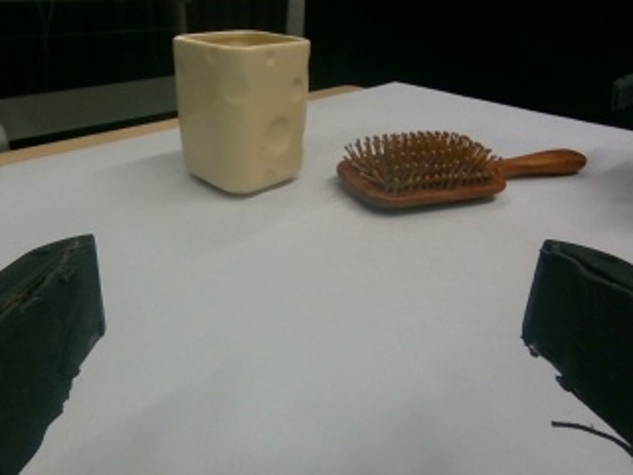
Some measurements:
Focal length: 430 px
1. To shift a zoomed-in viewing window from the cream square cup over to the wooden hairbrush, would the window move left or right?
right
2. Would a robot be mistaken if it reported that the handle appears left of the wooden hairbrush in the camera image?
yes
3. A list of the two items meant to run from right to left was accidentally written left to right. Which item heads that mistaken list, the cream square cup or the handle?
the cream square cup
